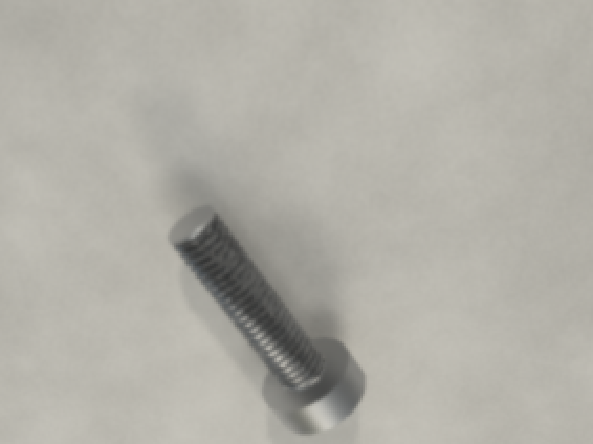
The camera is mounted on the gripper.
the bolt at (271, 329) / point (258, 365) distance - 3 cm.
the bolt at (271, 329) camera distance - 16 cm.
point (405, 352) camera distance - 19 cm.
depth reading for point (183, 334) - 18 cm.
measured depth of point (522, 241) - 18 cm.
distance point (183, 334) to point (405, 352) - 6 cm.
